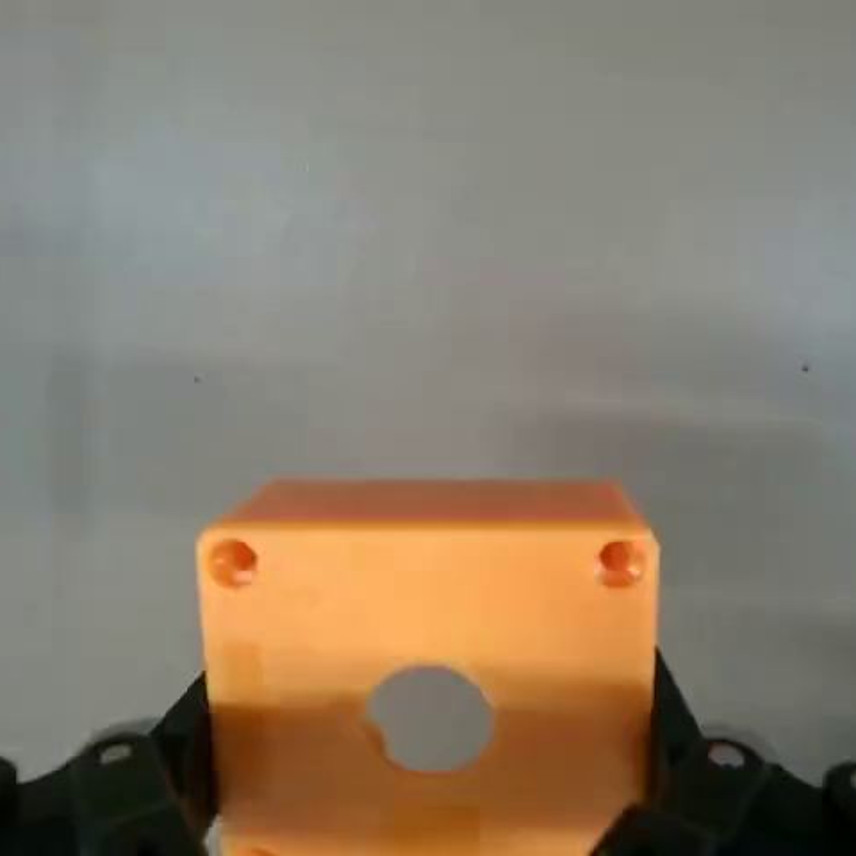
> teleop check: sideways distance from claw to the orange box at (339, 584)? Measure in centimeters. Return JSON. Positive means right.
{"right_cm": -1.5}
